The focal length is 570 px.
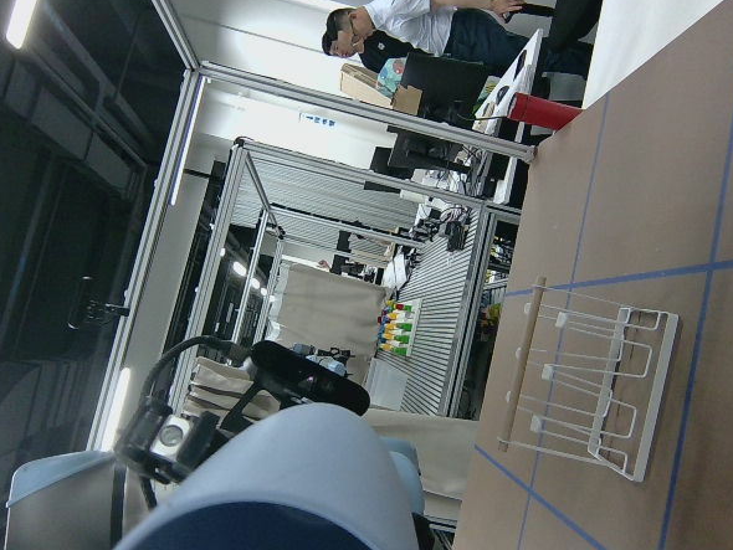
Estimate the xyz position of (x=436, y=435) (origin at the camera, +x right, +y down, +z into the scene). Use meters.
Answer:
(0.238, 0.543, 1.935)

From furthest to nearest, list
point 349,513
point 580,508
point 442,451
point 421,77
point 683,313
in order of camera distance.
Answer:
1. point 421,77
2. point 442,451
3. point 580,508
4. point 683,313
5. point 349,513

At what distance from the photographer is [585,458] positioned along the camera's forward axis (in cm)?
85.9

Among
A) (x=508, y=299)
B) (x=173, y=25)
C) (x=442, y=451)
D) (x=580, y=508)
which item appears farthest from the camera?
(x=442, y=451)

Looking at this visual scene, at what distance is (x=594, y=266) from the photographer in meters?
1.029

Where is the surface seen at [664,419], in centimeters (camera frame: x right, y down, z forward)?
(38.2, 18.5, 73.3)

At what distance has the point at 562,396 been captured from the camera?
103.5 cm

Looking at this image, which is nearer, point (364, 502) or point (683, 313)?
point (364, 502)

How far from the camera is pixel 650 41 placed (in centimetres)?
121.6

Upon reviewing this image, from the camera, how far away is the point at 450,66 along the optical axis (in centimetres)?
218.9

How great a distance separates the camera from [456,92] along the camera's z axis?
227.9cm

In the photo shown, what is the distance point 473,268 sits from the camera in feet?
7.068

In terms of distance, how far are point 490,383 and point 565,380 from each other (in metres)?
0.432

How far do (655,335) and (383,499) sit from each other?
77.0 cm

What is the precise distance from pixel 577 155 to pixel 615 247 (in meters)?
0.342

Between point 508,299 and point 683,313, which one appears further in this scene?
point 508,299

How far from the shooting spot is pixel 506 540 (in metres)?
1.127

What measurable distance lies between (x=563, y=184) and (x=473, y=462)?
712 mm

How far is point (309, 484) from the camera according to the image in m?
0.120

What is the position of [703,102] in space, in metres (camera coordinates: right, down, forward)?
(0.477, -0.244, 0.809)

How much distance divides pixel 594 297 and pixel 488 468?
1.755 ft

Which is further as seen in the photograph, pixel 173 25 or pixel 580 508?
pixel 173 25

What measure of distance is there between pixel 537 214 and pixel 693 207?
2.076 feet
